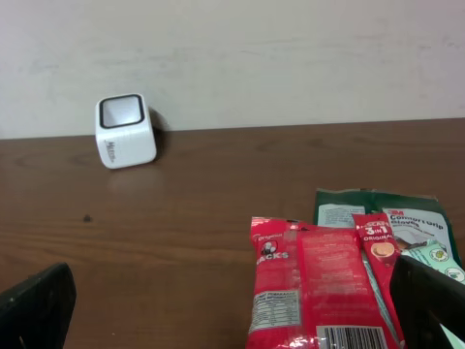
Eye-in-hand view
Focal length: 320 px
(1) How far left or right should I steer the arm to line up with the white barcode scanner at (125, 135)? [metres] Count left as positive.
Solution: 0.157
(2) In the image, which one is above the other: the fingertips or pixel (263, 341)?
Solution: The fingertips
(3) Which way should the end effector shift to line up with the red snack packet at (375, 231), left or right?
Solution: right
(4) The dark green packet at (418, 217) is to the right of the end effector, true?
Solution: Yes
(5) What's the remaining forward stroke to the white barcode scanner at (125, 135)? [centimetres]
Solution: 38.7
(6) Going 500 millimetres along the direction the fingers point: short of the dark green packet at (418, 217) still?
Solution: No
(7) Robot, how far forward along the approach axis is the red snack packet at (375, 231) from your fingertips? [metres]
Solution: 0.161
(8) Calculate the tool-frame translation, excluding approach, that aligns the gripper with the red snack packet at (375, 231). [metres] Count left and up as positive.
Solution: [-0.131, -0.091]
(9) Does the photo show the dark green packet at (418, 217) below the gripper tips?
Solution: No
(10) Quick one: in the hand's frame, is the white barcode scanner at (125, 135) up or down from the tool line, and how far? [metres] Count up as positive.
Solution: -0.075
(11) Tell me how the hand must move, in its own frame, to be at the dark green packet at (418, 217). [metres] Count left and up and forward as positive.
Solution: [-0.203, -0.110, 0.213]
